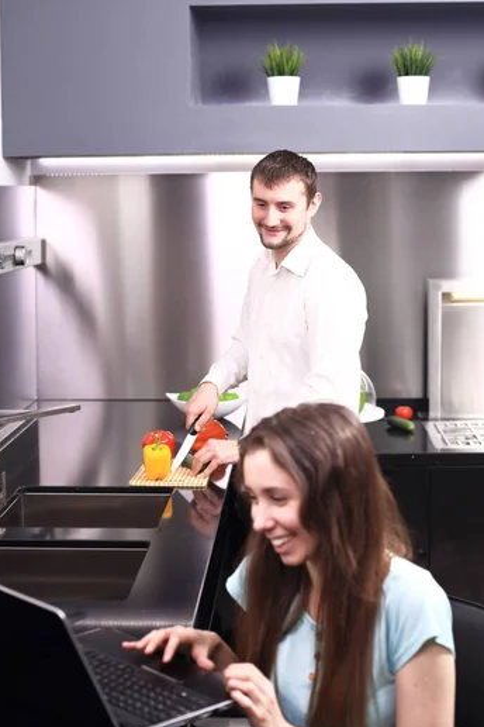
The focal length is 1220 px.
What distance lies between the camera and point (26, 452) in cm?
320

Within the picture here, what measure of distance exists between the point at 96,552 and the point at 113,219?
1.83 metres

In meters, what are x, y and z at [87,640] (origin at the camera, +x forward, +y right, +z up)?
(1.71, -0.22, -0.39)

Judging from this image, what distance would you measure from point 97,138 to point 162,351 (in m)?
0.74

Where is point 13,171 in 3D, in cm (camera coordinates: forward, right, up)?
(387, -73, 61)

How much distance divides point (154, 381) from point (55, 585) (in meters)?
1.70

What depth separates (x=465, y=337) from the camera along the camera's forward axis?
3899mm

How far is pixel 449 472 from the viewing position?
3513 millimetres

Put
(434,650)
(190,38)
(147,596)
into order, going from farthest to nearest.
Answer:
(190,38) > (147,596) > (434,650)

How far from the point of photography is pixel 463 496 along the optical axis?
3536 millimetres

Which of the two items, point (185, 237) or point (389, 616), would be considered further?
point (185, 237)

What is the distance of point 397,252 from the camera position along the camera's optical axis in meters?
4.02

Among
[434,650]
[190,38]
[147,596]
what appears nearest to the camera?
[434,650]

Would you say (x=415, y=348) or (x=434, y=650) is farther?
(x=415, y=348)

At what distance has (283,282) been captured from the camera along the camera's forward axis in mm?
3103

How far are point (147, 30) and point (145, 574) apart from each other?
81.7 inches

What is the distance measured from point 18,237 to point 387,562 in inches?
96.0

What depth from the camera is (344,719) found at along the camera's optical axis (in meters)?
1.61

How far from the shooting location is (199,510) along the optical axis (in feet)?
8.59

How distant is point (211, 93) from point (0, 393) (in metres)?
1.26

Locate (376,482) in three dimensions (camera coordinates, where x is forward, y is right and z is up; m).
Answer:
(1.60, 0.18, -0.16)

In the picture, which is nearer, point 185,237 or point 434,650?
point 434,650

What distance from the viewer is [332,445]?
1583mm
